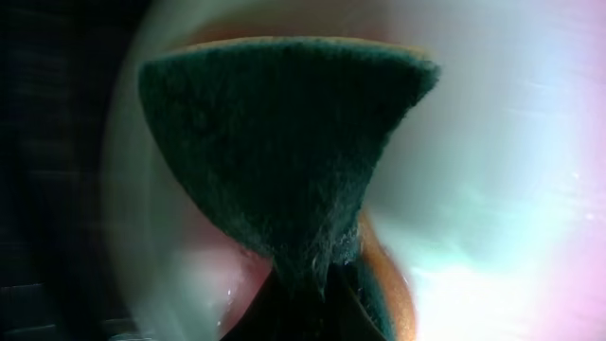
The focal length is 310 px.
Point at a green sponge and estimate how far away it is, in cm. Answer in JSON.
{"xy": [283, 151], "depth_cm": 8.9}
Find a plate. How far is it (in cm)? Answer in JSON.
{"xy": [492, 189], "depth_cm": 10.0}
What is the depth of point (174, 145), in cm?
9.4
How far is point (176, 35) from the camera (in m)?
0.095
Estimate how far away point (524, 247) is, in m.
0.103
